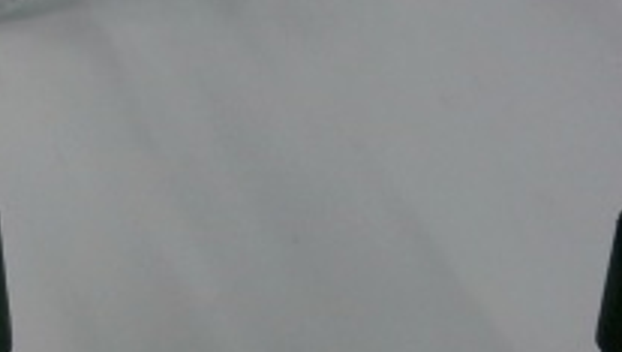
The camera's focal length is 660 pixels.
In camera coordinates, point <148, 151> has a depth of 239 millimeters.
As the crow flies, point <488, 157> to point <148, 151> is 137 millimeters.
For point <395, 254> versus point <464, 106>, the deeper object is point <464, 106>.
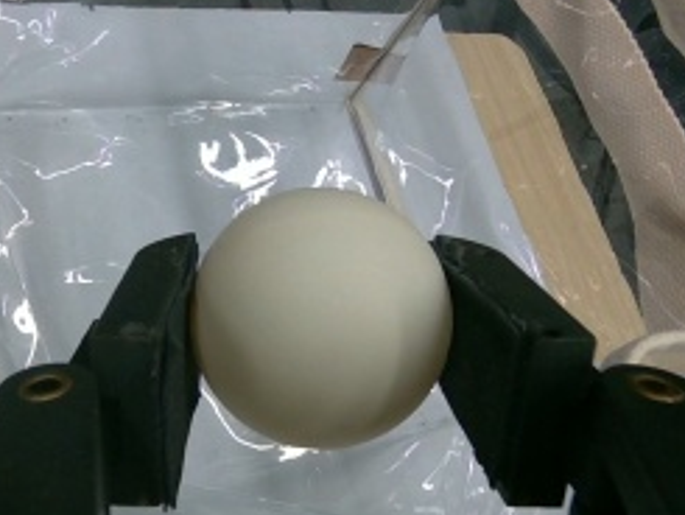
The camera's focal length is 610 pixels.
In camera coordinates, point <116, 230> has a depth of 292 millimeters.
As the crow flies, point <194, 502> to point <594, 239> is 339 millimeters.
For point <594, 239> versus the white ball near <320, 317>, the deeper object is point <594, 239>.
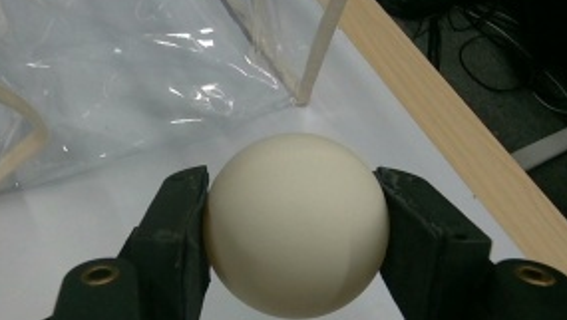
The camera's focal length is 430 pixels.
In camera coordinates, the cream-white ball near <295, 225> has a depth of 81 millimeters.
As the crow flies, the bag near <82, 48> to point <74, 134> is 81 millimeters.
For the bag near <82, 48> versus point <382, 187>, the deeper object is the bag near <82, 48>.
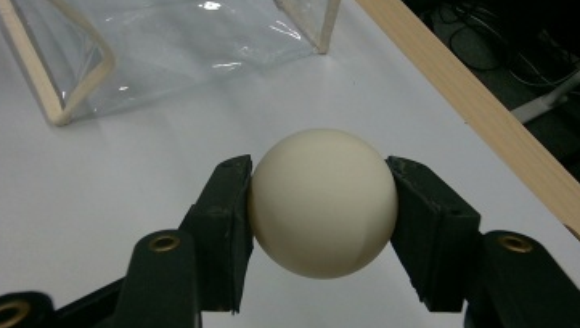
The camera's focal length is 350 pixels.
In camera coordinates, the cream ball near <322, 203> has a depth of 81 millimeters.
As the crow flies, point <545, 119> to the cream ball near <322, 203> is 1651 millimeters.
For point <349, 151> versus point <545, 119>, the deeper object is point <545, 119>.
